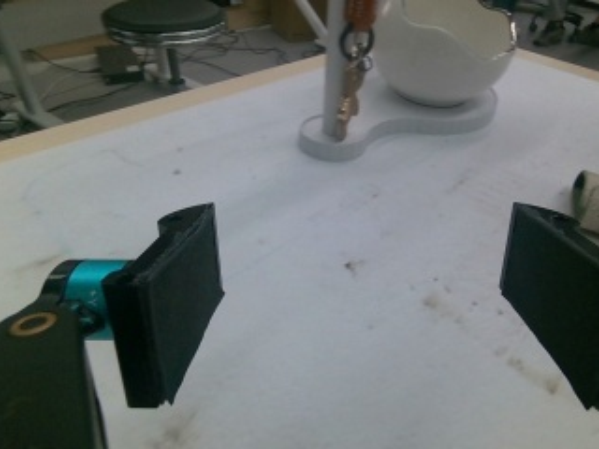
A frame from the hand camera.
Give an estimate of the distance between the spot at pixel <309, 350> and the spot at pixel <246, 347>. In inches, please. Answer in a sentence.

distance from the spot at pixel <309, 350> to the spot at pixel <246, 347> is roughly 1.2 inches

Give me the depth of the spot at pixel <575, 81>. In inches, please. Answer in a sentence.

Measured from the camera, the spot at pixel <575, 81> is 20.4 inches away.

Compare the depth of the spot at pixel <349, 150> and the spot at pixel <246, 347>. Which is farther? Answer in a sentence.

In terms of distance to the camera, between the spot at pixel <349, 150> and the spot at pixel <246, 347> the larger belongs to the spot at pixel <349, 150>.

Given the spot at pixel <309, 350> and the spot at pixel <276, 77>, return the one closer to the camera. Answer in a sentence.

From the camera's viewpoint, the closer of the spot at pixel <309, 350> and the spot at pixel <276, 77> is the spot at pixel <309, 350>.

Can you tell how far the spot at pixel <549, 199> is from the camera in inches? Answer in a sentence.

The spot at pixel <549, 199> is at a depth of 12.0 inches.

